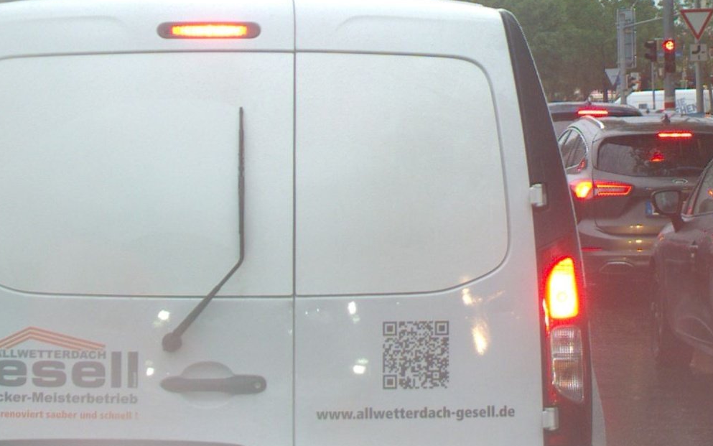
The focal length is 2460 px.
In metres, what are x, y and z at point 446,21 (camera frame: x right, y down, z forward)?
(0.21, -0.47, 5.71)

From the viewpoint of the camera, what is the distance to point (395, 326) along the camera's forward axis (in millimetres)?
5501

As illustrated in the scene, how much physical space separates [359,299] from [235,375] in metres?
0.32

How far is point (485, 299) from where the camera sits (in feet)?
18.1

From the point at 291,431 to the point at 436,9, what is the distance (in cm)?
99

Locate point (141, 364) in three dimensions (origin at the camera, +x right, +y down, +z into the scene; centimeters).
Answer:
(-48, 31, 552)

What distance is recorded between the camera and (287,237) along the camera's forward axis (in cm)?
551

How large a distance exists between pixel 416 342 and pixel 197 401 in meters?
0.50

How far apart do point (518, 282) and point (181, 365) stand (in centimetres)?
78

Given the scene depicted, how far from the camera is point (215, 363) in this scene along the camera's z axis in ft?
18.0

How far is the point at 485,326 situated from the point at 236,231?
1.95 feet

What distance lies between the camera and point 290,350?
5475 millimetres

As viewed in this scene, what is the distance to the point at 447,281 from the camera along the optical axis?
18.1 feet

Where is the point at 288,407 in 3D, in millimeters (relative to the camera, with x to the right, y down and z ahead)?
(-153, 409, 5511)

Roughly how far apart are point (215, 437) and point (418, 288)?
22.1 inches

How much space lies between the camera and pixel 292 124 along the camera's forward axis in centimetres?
550

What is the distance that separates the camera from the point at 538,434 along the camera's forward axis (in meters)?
5.53

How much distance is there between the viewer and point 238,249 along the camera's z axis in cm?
548
